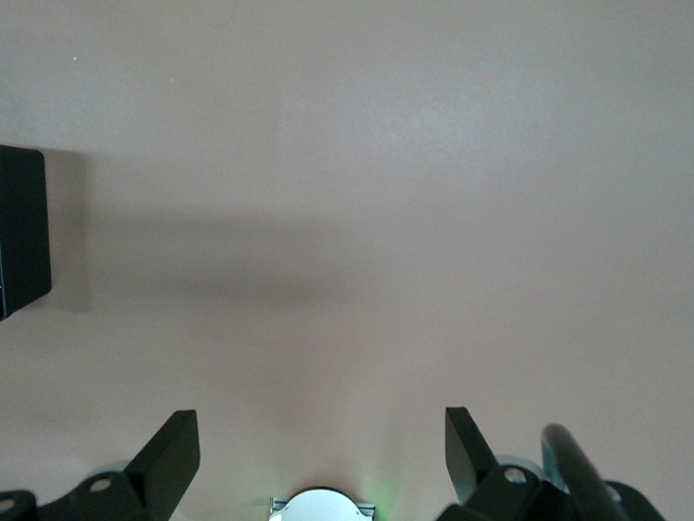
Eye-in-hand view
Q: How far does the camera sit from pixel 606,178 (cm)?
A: About 60.7 centimeters from the camera.
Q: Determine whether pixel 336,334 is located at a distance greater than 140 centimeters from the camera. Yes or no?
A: no
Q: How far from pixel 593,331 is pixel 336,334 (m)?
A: ~0.408 meters
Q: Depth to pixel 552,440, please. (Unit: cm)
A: Its depth is about 32.6 centimeters.
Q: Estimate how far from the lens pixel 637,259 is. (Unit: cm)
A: 63.3 centimeters.
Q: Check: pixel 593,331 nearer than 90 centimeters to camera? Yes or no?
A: yes
